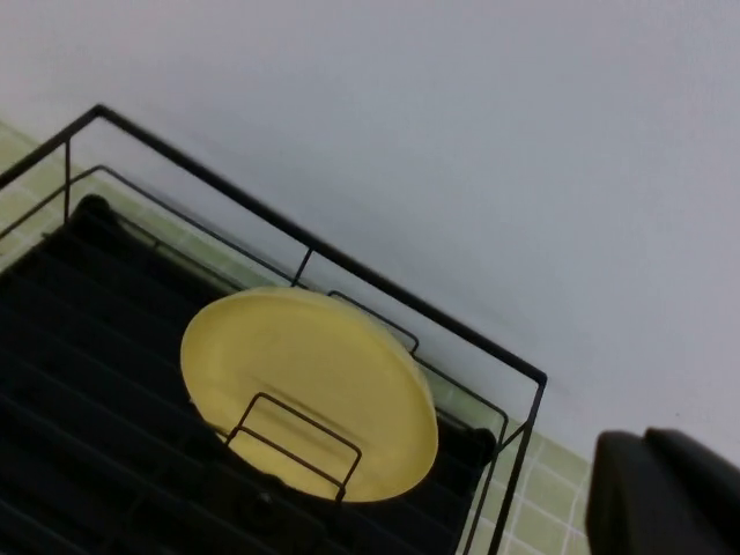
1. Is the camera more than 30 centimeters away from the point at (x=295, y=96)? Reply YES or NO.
YES
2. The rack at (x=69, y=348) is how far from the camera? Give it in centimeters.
It's 51.3 centimeters away.
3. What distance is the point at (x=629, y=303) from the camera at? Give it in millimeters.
Depth: 479 millimeters.
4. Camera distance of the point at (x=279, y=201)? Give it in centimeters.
Somewhere near 53.1 centimeters.
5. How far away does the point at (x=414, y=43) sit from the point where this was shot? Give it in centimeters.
41.0 centimeters.
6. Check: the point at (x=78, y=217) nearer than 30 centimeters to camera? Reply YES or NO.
NO
